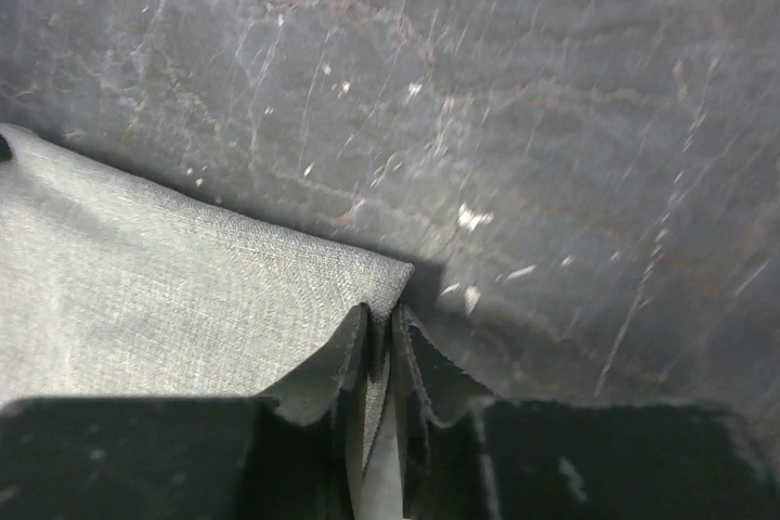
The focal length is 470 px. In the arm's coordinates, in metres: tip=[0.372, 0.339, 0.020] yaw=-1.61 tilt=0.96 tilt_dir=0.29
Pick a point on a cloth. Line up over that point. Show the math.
Cloth: pixel (156, 297)
Going straight down, the gripper lands at: (384, 313)
Gap right in the picture ≈ -0.112 m
Gap up in the picture ≈ 0.002 m
Picture right, in the arm's axes = (cos(yaw), sin(yaw)) = (cos(-1.61), sin(-1.61)) = (-0.039, -0.999)
Picture up, in the arm's axes = (-sin(yaw), cos(yaw)) = (0.999, -0.039)
Move = gap right * picture right + gap up * picture up = -0.112 * (-0.039, -0.999) + 0.002 * (0.999, -0.039) = (0.006, 0.112) m
Target = tip + move = (0.372, 0.339) + (0.006, 0.112) = (0.378, 0.451) m
Distance to move = sqrt(0.006^2 + 0.112^2) = 0.112 m
Lined up before the move (within 0.02 m)? 0.112 >= 0.02, so no
